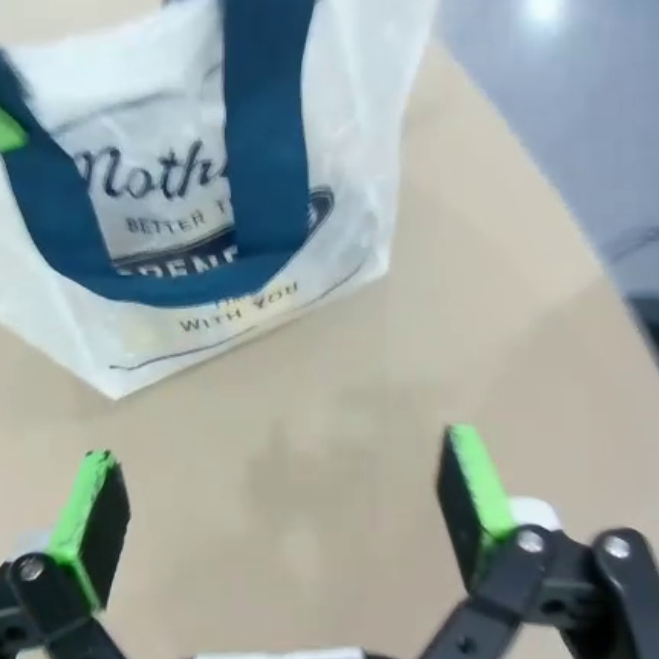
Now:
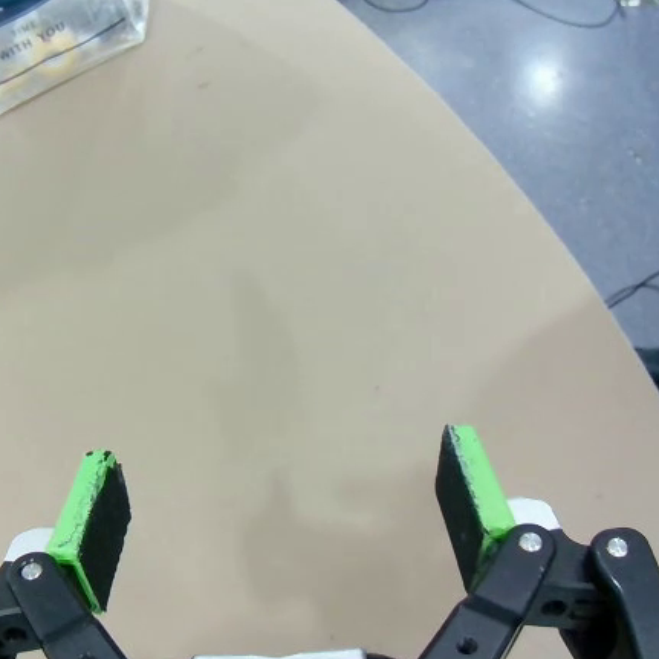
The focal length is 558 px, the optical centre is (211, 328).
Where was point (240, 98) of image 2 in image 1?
hidden
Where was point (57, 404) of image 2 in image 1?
[56, 389]
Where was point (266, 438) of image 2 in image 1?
[269, 425]
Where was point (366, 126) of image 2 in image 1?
hidden
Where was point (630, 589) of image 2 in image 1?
on the gripper
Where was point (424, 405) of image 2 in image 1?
[429, 394]
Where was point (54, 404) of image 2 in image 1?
[53, 389]
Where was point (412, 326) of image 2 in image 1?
[417, 310]
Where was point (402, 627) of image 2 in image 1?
[403, 615]
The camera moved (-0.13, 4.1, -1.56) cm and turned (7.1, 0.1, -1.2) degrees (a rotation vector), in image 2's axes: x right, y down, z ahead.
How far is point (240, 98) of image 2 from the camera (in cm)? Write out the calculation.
Match in image 1: hidden, so can't triangulate
Depth ≈ 55.6 cm
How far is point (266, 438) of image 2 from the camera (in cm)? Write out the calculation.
Match in image 1: (269, 425)
Lens distortion: small
Corrected for the turn = (269, 425) rotated by (-7.1, -0.1, 1.2) degrees = (267, 499)
Parallax in y = 499 − 438 = 61 px
Pixels from centre = 499 − 328 = 171 px
Depth = (focal length × move down − pixels from centre × move ahead) ÷ parallax = (558 × 4.1 − 171 × (-1.56)) ÷ 61 = (2287.8 − (-266.76)) ÷ 61 = 2554.56 ÷ 61 = 41.9 cm
